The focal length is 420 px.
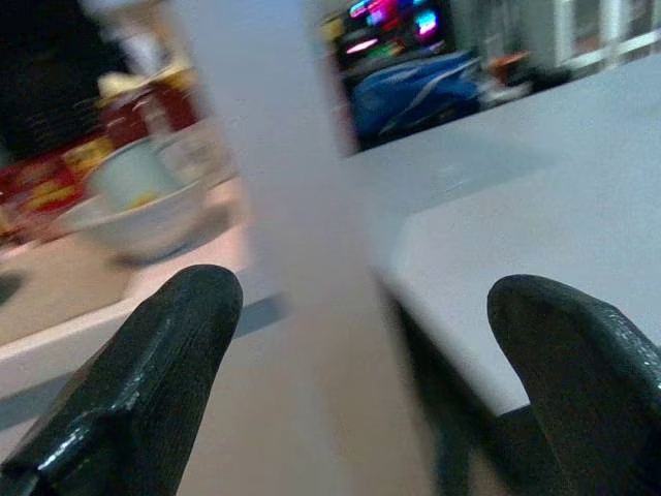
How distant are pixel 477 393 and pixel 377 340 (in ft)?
0.551

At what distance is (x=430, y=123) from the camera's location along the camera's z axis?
1010 mm

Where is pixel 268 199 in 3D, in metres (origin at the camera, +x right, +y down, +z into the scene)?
(-0.055, -0.039, 0.350)

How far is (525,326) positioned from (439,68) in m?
0.984

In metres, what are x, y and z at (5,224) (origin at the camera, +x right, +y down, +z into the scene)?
(-0.541, -0.036, 0.682)

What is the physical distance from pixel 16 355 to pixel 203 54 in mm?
297

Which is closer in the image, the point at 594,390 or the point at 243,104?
the point at 594,390

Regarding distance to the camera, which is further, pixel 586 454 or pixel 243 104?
pixel 243 104

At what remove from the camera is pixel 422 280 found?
0.414 metres

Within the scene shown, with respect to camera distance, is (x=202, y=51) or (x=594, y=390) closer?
(x=594, y=390)

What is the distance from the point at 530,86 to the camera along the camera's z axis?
978mm

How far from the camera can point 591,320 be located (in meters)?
0.070

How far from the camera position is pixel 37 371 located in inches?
14.35

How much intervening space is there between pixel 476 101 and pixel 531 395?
102.0cm

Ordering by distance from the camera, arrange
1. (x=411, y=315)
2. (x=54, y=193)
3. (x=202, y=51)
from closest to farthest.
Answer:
(x=202, y=51), (x=411, y=315), (x=54, y=193)

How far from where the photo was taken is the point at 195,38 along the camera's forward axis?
295 mm

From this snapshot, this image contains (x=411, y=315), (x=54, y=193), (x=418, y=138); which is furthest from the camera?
(x=418, y=138)

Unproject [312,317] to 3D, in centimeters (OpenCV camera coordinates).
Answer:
(-2.1, 6.9, 40.8)

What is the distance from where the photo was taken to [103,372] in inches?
2.35

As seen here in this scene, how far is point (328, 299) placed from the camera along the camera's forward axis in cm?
40.4

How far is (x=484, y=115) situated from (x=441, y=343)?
0.711 metres

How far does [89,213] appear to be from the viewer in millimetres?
433

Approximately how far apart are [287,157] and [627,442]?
308mm
